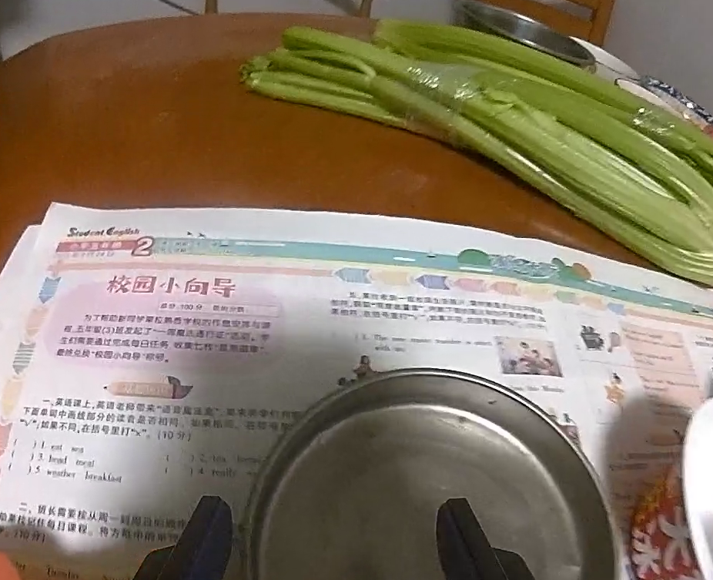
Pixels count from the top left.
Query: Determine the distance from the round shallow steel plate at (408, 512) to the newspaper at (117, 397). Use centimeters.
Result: 12.2
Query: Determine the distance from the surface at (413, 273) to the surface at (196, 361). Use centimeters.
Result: 11.4
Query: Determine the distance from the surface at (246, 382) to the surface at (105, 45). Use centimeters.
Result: 44.3
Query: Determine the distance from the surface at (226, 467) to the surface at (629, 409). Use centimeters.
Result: 19.5
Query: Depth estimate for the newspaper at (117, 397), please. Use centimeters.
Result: 16.8
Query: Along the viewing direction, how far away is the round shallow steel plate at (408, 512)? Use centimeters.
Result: 15.9
